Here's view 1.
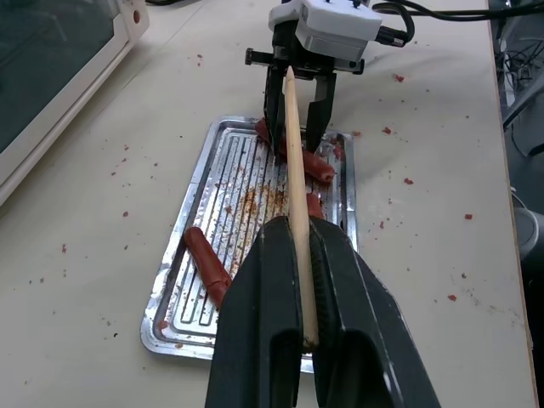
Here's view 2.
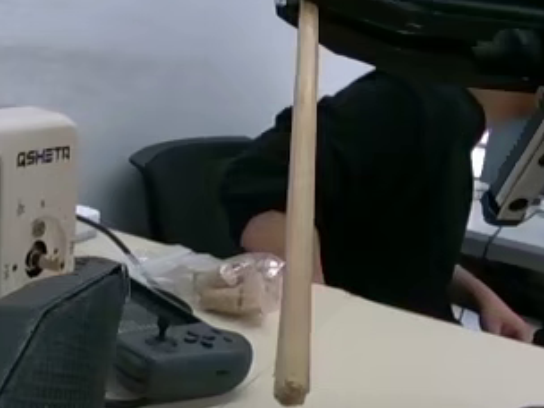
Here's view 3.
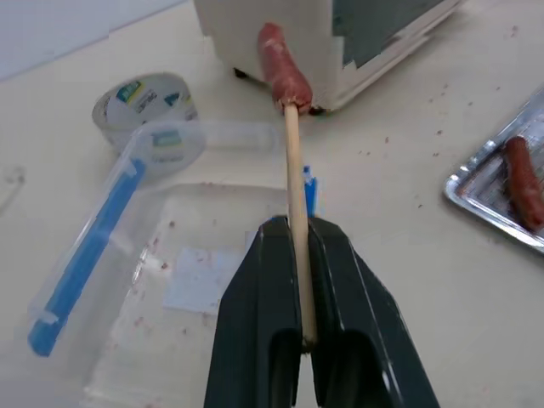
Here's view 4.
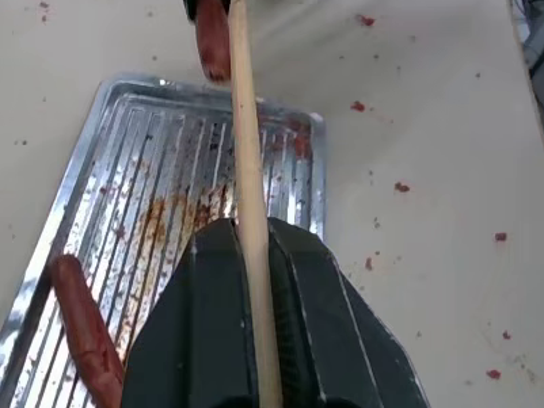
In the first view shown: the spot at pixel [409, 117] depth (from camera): 35 centimetres
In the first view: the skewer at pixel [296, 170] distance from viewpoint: 11 centimetres
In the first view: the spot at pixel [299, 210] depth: 9 centimetres
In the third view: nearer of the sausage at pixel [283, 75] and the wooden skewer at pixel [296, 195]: the wooden skewer
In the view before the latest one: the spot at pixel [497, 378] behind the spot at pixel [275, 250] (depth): 11 centimetres
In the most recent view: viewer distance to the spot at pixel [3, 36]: 35 centimetres
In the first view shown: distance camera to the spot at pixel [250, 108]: 36 centimetres
